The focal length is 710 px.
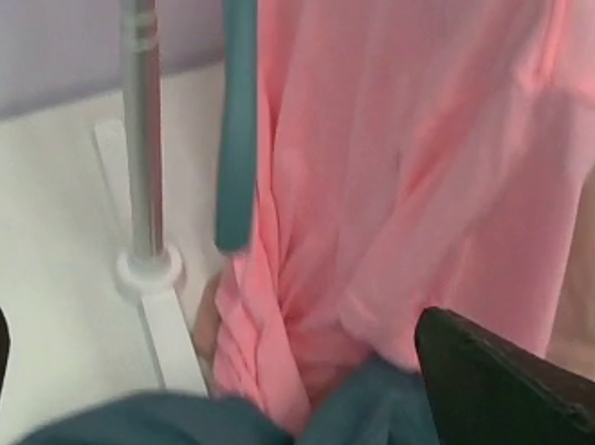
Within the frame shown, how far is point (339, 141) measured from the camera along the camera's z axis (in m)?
0.492

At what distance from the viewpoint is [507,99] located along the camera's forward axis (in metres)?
0.311

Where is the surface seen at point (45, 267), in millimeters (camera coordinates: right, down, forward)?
(-222, 40, 600)

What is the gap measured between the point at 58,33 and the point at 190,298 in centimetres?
30.2

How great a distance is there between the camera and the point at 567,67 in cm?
29.7

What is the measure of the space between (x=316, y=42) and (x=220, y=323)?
0.722 ft

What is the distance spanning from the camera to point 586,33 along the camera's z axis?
0.296m

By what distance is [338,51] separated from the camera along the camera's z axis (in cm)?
47.1

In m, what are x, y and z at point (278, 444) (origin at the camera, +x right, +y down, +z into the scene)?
(-0.013, 0.149, 0.468)

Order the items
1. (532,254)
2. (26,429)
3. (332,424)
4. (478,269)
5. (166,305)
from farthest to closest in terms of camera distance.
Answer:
(166,305)
(26,429)
(332,424)
(478,269)
(532,254)

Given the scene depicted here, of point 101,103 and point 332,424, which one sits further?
point 101,103

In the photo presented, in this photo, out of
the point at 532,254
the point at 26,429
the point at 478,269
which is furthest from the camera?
the point at 26,429

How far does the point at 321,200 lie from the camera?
0.523m

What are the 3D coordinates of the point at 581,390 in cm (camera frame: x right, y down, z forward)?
(4.0, 2.4, 10.4)

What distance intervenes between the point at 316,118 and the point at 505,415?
41.2 centimetres

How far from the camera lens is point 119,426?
46.5 centimetres

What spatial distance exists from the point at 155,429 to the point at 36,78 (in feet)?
1.362

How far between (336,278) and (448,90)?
17.5 cm

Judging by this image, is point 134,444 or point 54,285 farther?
point 54,285

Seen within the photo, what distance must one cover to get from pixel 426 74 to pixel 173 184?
0.348 meters

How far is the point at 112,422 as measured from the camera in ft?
1.540

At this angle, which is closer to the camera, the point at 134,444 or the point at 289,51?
the point at 134,444

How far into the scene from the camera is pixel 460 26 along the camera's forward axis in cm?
34.8
